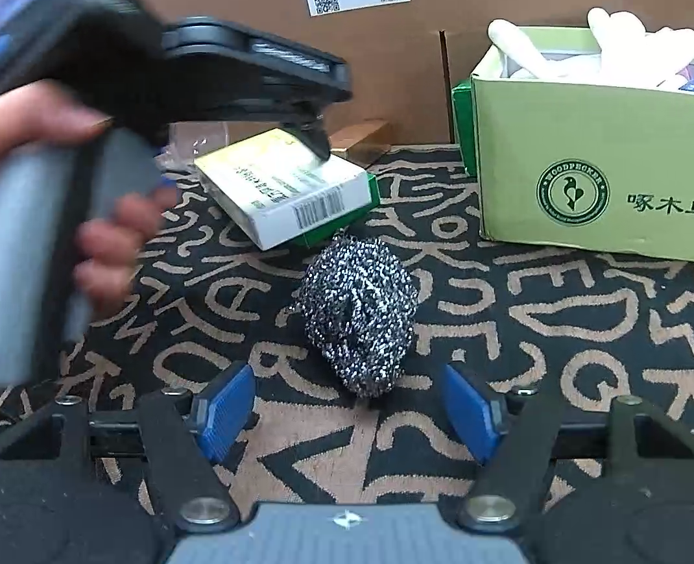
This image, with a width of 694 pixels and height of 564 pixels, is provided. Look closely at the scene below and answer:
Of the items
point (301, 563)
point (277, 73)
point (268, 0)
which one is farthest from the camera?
point (268, 0)

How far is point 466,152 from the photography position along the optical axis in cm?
30.9

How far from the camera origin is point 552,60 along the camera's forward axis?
307 millimetres

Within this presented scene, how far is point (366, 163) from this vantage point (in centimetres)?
35.7

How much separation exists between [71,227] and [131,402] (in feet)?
0.309

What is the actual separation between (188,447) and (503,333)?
0.152 meters

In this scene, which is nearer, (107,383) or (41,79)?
(41,79)

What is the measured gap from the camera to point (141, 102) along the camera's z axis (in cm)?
16.4

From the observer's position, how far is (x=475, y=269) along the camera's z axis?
9.25 inches

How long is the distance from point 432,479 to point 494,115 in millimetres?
157

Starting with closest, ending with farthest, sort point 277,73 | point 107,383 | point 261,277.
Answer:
point 277,73
point 107,383
point 261,277

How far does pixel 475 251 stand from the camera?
0.248 m

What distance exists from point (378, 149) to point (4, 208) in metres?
0.297

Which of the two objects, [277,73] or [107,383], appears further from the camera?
[107,383]

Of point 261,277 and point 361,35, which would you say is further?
point 361,35

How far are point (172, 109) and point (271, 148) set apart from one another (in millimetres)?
116

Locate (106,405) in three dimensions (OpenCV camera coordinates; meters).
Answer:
(-0.107, 0.056, 0.193)

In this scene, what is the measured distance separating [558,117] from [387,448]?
0.157 m

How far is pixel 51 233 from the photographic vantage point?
12.2 centimetres

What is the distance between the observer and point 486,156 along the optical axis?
22.2cm

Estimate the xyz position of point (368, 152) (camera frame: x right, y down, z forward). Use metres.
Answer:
(0.016, -0.098, 0.359)

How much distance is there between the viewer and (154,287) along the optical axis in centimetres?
26.5

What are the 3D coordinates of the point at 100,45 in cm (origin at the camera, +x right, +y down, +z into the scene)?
(-7.9, -7.4, 12.7)
